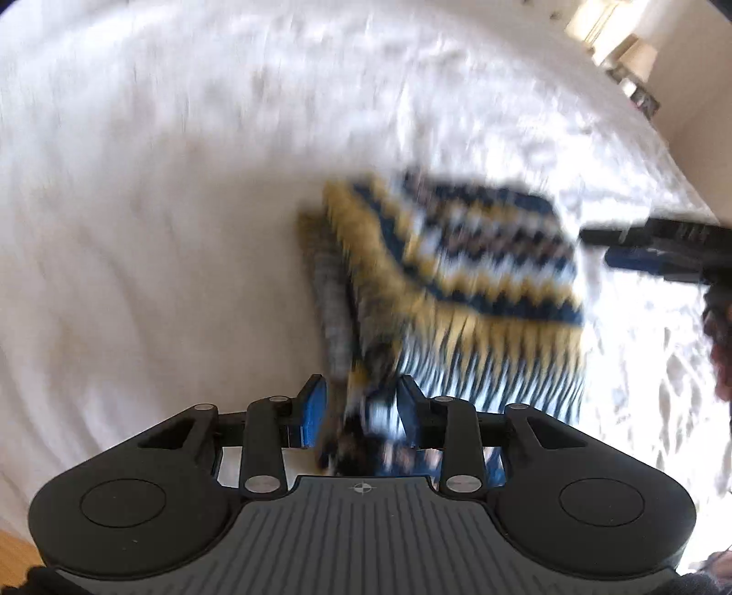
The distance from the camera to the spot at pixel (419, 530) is 4.9 centimetres.
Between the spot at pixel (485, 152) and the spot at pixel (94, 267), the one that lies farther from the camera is the spot at pixel (485, 152).
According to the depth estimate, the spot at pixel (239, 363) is 18.4 centimetres from the camera.
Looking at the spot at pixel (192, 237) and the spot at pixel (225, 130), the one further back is the spot at pixel (225, 130).
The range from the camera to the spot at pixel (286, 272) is 21.9 centimetres.
